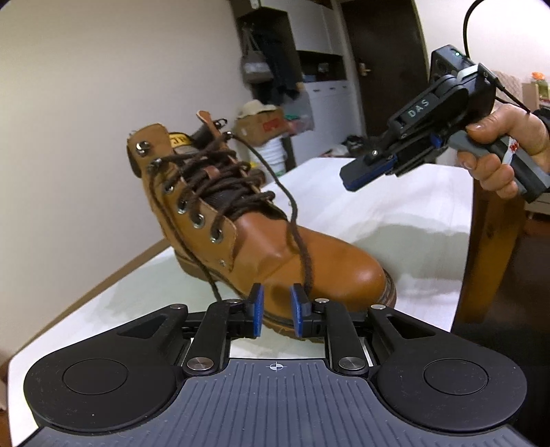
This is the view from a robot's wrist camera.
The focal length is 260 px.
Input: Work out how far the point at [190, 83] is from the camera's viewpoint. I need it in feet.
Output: 5.8 feet
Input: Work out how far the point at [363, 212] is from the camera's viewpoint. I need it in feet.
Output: 1.3 feet
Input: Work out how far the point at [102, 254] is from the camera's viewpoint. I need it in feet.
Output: 4.9 feet
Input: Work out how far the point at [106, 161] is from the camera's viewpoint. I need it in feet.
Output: 4.6 feet
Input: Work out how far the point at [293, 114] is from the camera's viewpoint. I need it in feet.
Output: 8.2 feet
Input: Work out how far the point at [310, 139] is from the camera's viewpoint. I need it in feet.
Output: 8.4 feet
